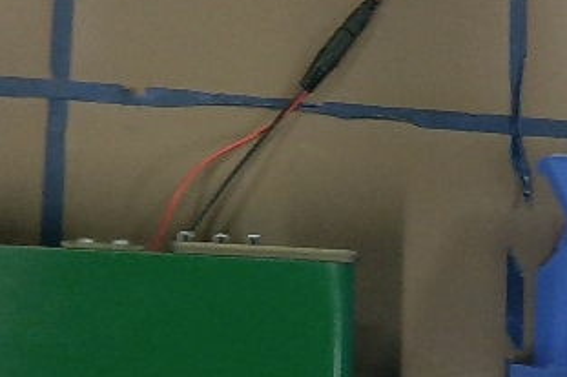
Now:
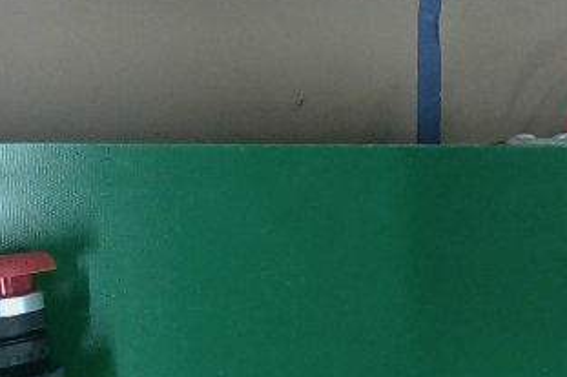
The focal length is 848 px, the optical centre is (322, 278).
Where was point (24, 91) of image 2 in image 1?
out of view
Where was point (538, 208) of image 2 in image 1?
[88, 303]
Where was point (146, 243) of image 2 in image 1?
out of view
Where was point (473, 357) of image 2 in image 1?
out of view
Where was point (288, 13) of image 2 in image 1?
out of view
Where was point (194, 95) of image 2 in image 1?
out of view
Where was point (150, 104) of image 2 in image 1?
out of view
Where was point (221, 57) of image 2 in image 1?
out of view
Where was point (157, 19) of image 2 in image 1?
out of view
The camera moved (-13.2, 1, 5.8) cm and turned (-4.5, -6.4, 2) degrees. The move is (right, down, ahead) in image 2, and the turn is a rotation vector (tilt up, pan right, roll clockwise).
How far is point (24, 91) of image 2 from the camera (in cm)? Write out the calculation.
Same point in image 1: out of view, so can't triangulate
Depth by eye ≈ 35.3 cm
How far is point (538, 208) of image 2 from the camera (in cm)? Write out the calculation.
Same point in image 1: (88, 303)
Lens distortion: small
Without the rotation = (88, 303) rotated by (4.5, 6.4, -2) degrees = (187, 243)
Parallax in x = 187 - 538 = -351 px
Pixels from centre = 187 - 322 = -135 px
Depth = (focal length × move right - pixels from centre × move ahead) / parallax = (848 × (-13.2) - (-135) × 5.8) / (-351) = (-11193.6 - (-783)) / (-351) = -10410.6 / (-351) = 29.7 cm
